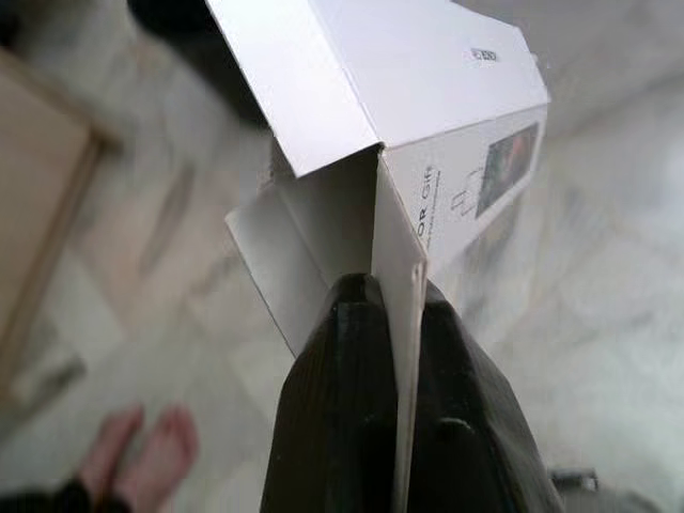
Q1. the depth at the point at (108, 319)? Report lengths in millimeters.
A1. The point at (108, 319) sits about 880 millimeters away.

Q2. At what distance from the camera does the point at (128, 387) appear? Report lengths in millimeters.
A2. Approximately 843 millimeters.

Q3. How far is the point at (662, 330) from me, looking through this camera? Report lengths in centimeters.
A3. Roughly 65.2 centimeters from the viewpoint.

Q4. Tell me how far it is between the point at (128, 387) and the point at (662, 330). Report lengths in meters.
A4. It comes to 0.935 meters.

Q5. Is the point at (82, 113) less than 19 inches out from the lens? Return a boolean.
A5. False

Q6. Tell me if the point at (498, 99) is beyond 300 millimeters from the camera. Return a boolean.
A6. False

